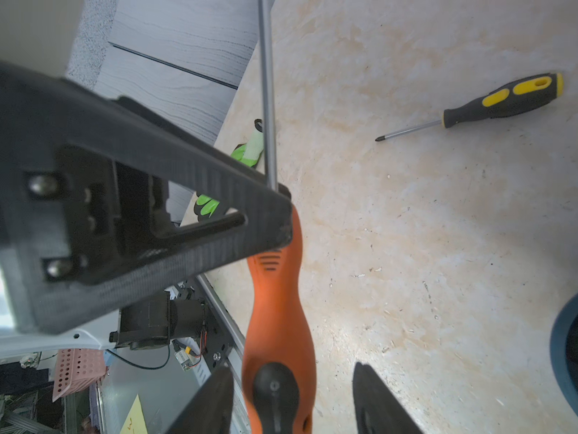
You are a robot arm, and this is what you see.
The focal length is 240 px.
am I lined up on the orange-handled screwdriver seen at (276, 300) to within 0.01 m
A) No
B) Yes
A)
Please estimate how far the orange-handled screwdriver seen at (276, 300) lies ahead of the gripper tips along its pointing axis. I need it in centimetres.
1.1 cm
